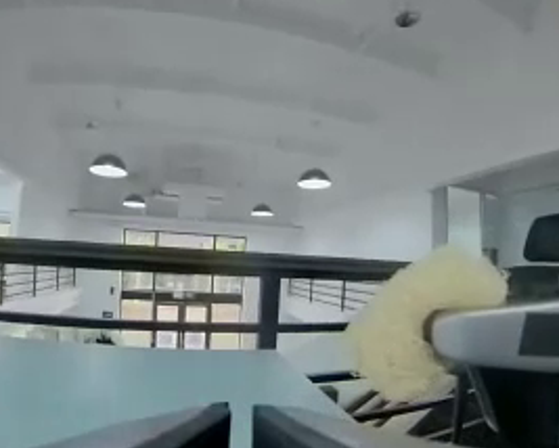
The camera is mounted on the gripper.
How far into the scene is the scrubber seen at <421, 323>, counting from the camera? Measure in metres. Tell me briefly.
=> From where the picture was taken, the scrubber seen at <421, 323> is about 0.15 meters away.
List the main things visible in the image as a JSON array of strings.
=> ["gripper fingers", "pale blue tabletop", "fluffy pale yellow object", "black railing", "dome ceiling lights", "glass doors and windows", "black chair"]
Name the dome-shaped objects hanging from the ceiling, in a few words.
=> pendant lights
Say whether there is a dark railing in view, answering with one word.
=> Yes
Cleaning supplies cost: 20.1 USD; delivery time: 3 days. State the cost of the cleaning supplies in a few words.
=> 20.1 USD
